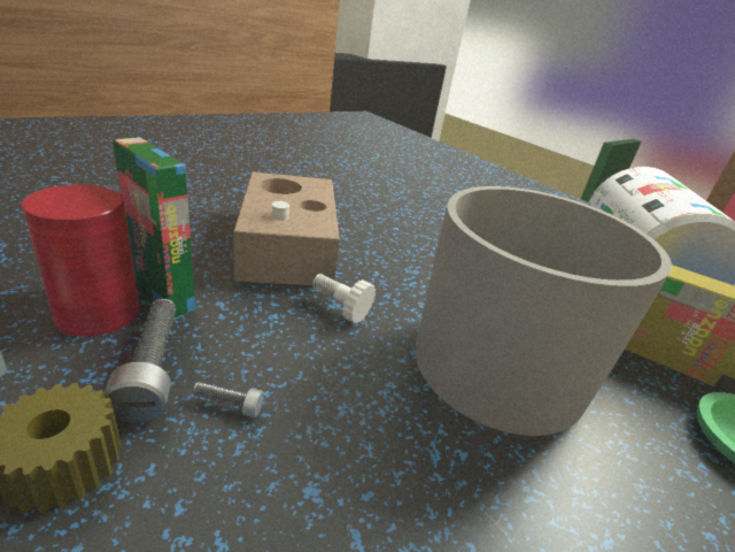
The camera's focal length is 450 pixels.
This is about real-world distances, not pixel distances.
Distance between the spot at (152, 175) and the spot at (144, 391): 9.3cm
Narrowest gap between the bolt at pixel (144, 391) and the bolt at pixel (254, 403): 0.9cm
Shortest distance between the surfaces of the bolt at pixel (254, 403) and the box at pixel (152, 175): 5.7cm
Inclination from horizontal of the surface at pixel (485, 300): 89°
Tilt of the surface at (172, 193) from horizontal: 90°
